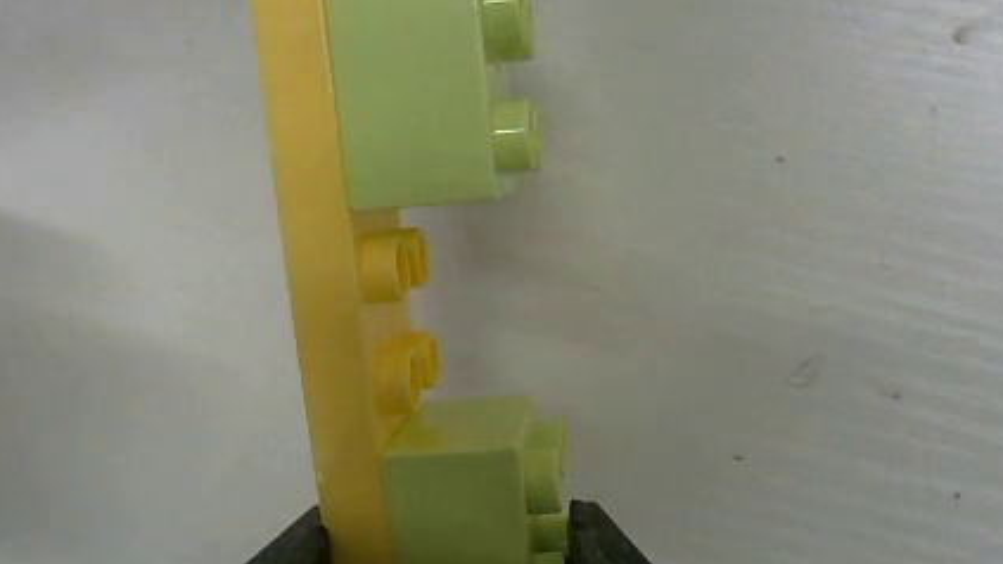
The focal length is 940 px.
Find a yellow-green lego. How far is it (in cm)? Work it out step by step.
Location: (425, 29)
Edge pixels: (329, 20), (527, 0)
Size in the image = sqrt((527 - 329)**2 + (20 - 0)**2) = 199 px
True size ~ 2.5 cm
Depth = focal length * true size / size in the image = 940 * 2.5 / 199 = 11.8 cm
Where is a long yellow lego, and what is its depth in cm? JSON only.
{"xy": [352, 264], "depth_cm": 12.3}
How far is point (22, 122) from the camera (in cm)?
22.5
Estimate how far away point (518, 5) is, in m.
0.115
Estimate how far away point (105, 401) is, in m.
0.233
